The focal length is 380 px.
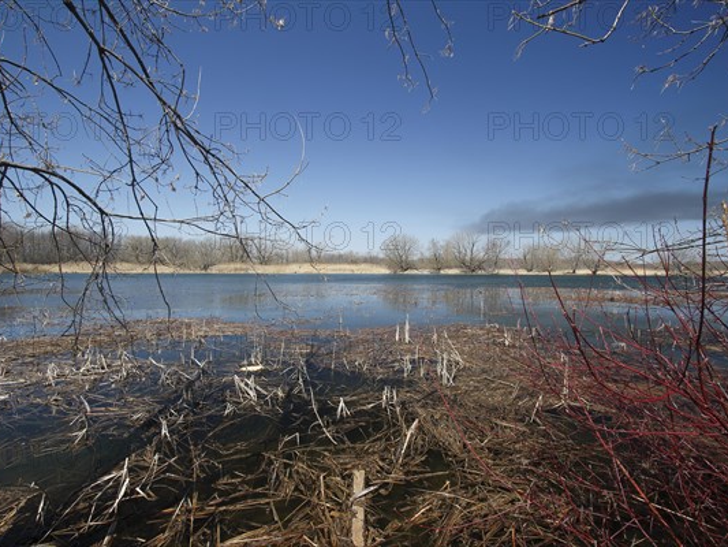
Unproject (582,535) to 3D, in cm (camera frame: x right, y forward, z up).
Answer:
(135, 241, -163)

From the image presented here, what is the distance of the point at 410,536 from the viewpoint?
345 cm

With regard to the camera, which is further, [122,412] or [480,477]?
[122,412]

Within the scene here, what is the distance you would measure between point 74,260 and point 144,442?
3858 millimetres

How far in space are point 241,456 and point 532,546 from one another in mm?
3429

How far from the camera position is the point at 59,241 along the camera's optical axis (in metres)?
2.54

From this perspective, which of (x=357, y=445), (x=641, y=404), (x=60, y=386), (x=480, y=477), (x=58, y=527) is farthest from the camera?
(x=60, y=386)

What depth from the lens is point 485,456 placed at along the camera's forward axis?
4.64 metres

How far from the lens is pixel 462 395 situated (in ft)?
23.1

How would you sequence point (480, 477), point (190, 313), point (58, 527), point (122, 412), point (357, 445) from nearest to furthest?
point (58, 527) < point (480, 477) < point (357, 445) < point (122, 412) < point (190, 313)

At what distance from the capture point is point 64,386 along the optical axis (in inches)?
289

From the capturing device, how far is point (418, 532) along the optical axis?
11.5ft

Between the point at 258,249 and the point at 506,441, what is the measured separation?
433cm

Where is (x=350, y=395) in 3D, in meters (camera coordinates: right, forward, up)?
(-0.28, 7.20, -2.35)

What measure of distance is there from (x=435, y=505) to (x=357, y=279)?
199 feet

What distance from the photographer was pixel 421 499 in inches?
155

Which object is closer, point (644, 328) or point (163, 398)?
point (163, 398)

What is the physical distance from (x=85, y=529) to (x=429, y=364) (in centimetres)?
749

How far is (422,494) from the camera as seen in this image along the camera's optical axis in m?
4.04

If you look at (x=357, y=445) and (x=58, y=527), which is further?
(x=357, y=445)

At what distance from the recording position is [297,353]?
34.9ft

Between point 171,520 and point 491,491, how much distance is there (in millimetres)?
3175

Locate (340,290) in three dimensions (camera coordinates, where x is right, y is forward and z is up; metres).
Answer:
(-2.40, 37.59, -1.75)
